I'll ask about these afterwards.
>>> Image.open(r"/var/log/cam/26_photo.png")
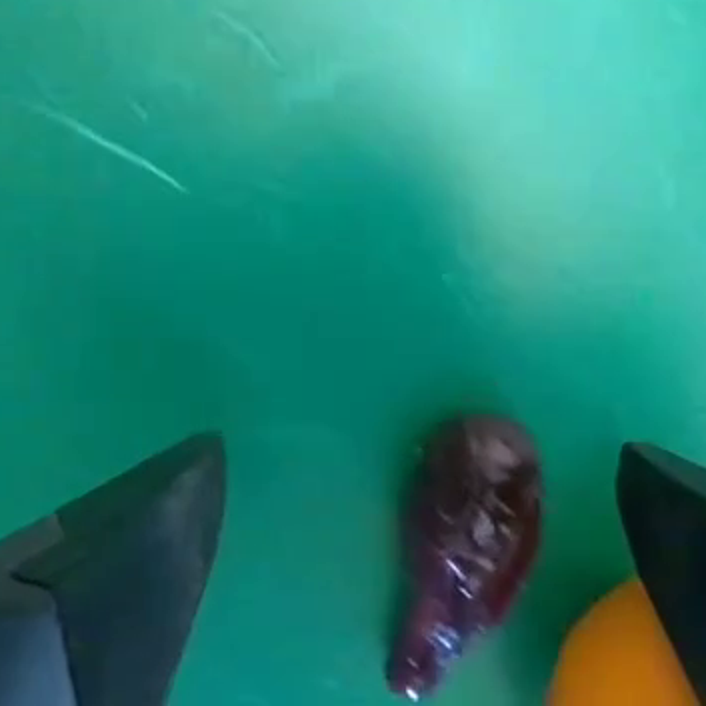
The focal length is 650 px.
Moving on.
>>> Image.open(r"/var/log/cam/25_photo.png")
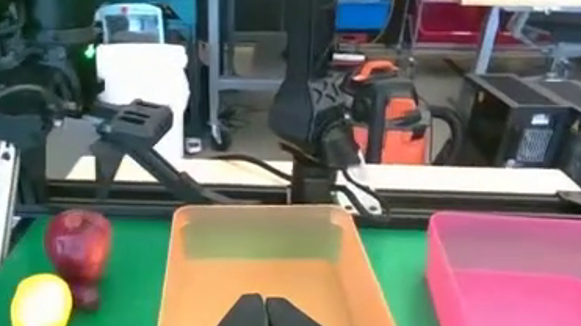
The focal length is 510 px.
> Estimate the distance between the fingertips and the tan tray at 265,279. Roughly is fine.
437 mm
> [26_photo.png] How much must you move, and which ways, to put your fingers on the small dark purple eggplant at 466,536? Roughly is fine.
right: 5 mm, then down: 9 mm, then back: 8 mm
